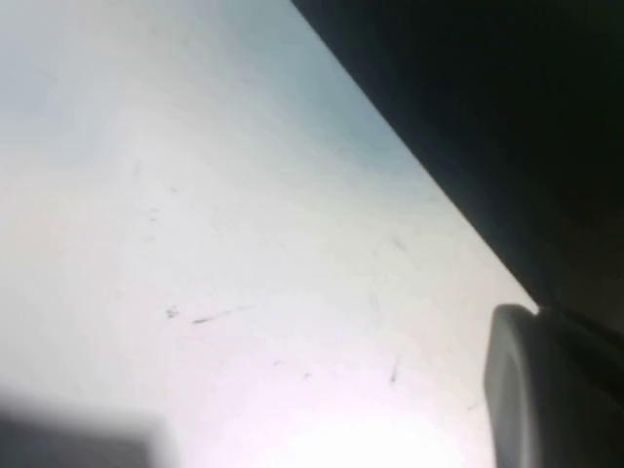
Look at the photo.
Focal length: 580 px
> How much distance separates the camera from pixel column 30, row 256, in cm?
21 centimetres
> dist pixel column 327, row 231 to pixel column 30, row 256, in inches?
4 inches
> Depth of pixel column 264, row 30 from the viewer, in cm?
16 centimetres
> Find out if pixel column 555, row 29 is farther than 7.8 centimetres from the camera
Yes
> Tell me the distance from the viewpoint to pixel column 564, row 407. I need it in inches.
3 inches
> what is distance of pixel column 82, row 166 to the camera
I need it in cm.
19 centimetres
